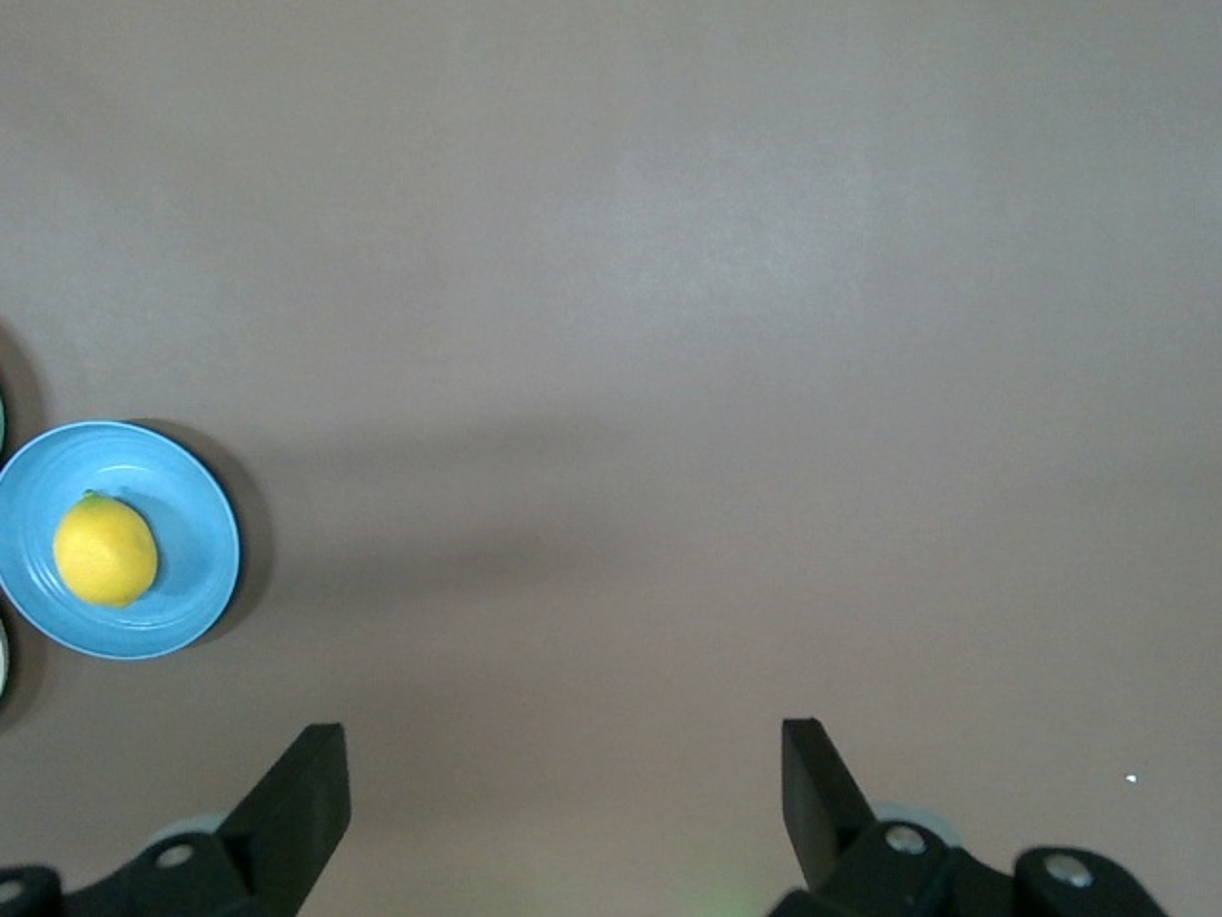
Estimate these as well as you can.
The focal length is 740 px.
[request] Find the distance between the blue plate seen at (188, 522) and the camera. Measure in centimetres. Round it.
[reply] roughly 60 cm
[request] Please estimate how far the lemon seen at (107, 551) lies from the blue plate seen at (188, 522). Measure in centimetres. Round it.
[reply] roughly 6 cm
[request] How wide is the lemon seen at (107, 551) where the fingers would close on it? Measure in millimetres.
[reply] roughly 80 mm
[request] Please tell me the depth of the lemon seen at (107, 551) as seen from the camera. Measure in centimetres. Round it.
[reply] roughly 55 cm
